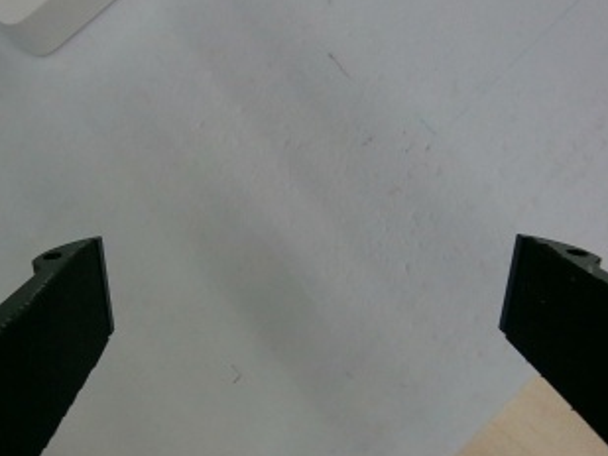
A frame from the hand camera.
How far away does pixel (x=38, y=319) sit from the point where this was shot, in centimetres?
6.8 centimeters, roughly.
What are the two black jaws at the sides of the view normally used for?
Gripping and holding objects
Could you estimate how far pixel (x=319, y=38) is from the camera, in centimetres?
About 20.7 centimeters.
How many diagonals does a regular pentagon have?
Five diagonals
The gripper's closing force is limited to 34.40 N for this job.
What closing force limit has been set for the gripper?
The gripper's closing force is limited to 34.40 N.
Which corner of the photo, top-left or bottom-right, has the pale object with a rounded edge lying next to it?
Top-left
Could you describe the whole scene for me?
A pale grey-white surface with small scuffs and marks fills most of the view, with a dark gripper jaw on each side. Part of a whitish object with a rounded corner shows at the top left. A patch of light tan, wood-like surface is visible at the bottom right.
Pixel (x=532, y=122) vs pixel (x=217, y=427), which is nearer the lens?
pixel (x=217, y=427)
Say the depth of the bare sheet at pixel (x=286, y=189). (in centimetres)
Roughly 20.2 centimeters from the viewpoint.
